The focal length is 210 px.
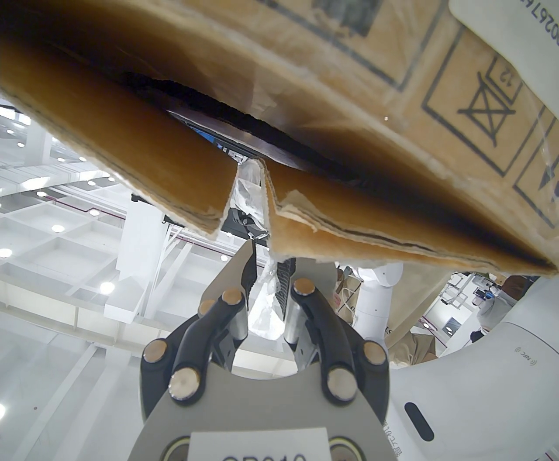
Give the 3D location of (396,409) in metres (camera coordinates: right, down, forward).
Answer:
(0.235, 0.339, 0.389)

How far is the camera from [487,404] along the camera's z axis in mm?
322

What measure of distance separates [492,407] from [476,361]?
7.8 centimetres

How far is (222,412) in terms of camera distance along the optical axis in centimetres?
6.3

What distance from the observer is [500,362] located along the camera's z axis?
344 mm

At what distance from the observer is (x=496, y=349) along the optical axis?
1.185ft

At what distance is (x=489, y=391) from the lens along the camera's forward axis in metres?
0.331

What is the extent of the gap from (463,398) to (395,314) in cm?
46.0

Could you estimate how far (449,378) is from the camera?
0.384m

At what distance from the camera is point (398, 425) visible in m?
0.367

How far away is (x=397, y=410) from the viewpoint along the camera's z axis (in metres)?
0.386

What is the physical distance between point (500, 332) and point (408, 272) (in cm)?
41.1

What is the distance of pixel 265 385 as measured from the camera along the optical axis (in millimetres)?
69

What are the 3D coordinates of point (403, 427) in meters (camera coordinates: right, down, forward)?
(0.236, 0.352, 0.362)

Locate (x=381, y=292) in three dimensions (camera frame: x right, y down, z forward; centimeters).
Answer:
(28.7, 16.2, 55.8)
